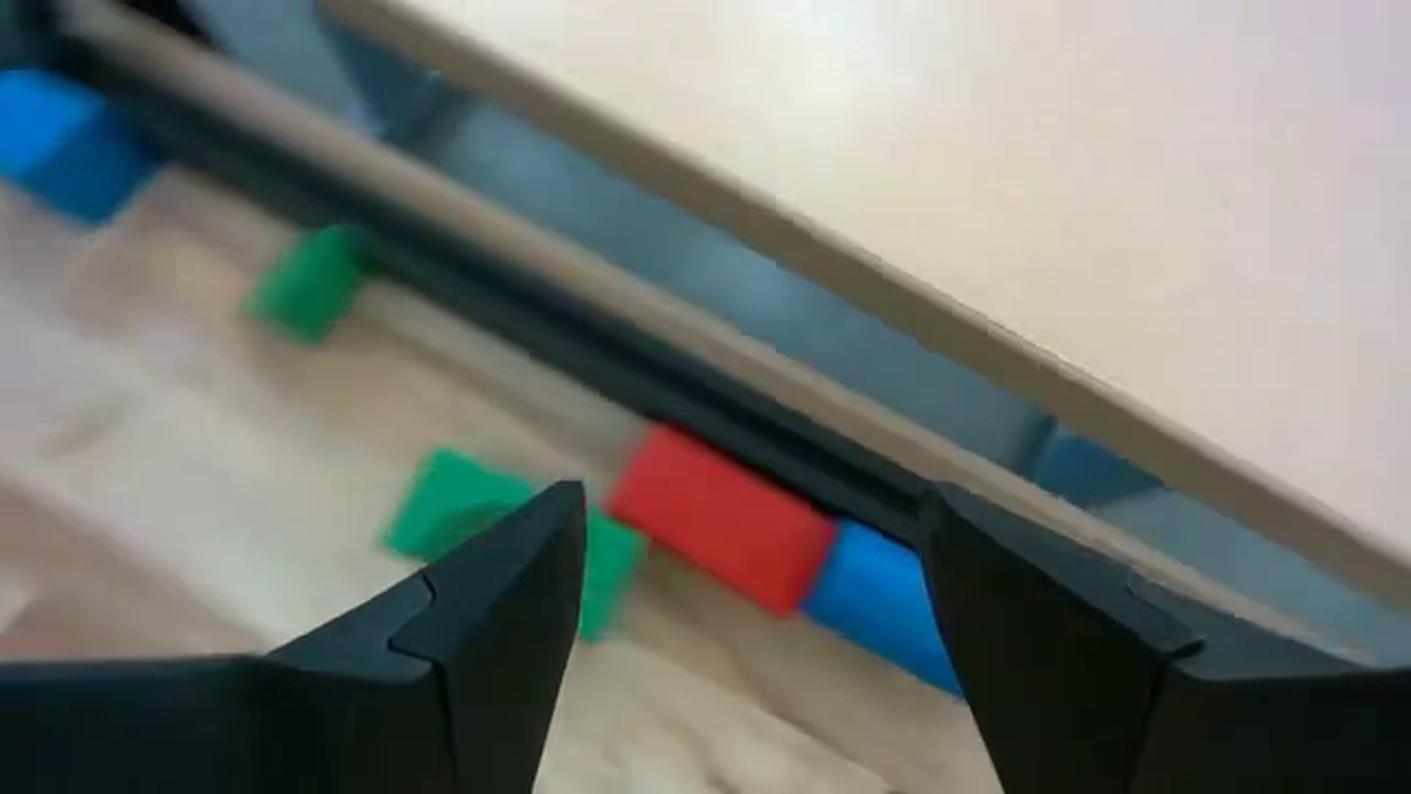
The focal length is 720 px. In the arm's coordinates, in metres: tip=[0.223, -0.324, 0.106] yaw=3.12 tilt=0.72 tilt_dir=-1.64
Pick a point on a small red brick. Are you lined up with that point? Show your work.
Small red brick: pixel (724, 523)
Where the gripper would land if it went straight down: (725, 590)
Gap right in the image ≈ 0.000 m
Gap up in the image ≈ 0.018 m
Image right, in the arm's axes = (cos(yaw), sin(yaw)) = (cos(3.12), sin(3.12)) = (-1.000, 0.022)
Image up, in the arm's axes = (-sin(yaw), cos(yaw)) = (-0.022, -1.000)
Move = gap right * image right + gap up * image up = 0.000 * (-1.000, 0.022) + 0.018 * (-0.022, -1.000) = (0.000, -0.018) m
Goal = tip + move = (0.223, -0.324) + (0.000, -0.018) = (0.223, -0.342) m
Length of the move = sqrt(0.000^2 + (-0.018)^2) = 0.018 m
Lined up (within 0.02 m)? 0.018 < 0.02, so yes
